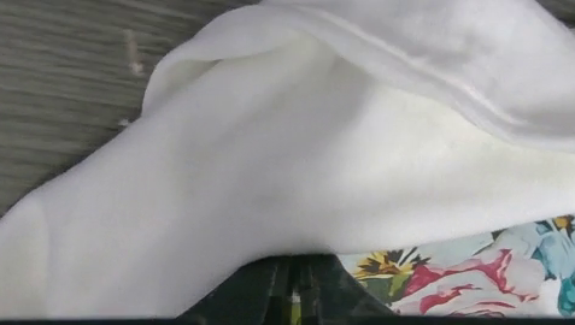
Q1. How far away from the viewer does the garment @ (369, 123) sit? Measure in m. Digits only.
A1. 0.13

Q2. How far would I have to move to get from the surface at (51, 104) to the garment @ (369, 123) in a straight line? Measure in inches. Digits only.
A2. 3

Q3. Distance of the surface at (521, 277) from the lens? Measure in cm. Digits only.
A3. 16

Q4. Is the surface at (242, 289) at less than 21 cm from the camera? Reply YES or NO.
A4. YES

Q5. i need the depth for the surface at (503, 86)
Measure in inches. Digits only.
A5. 5

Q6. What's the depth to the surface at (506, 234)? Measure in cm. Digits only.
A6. 16

